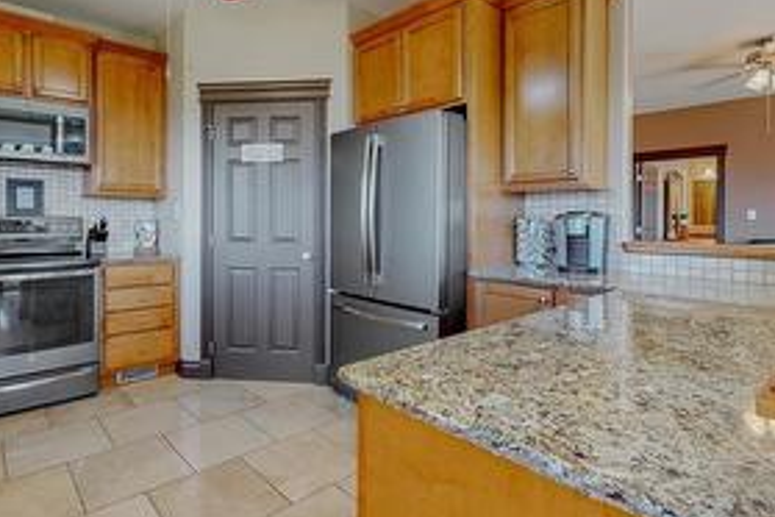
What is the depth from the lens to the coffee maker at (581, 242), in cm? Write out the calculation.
Edges: (581, 210), (582, 275)
Real size parallel to the image plane ≈ 33.1 cm
Apparent size = √((582 − 581)² + (275 − 210)²) = 65 px
Focal length ≈ 490 px
Depth = focal length × real size / apparent size = 490 × 33.1 / 65 = 249.5 cm
